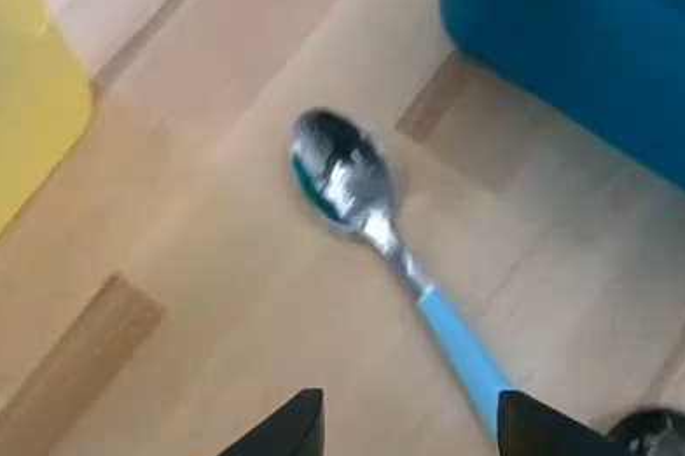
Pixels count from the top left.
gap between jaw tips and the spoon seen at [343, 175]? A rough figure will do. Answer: about 10 cm
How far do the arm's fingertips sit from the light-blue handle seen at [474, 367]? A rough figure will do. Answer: about 7 cm
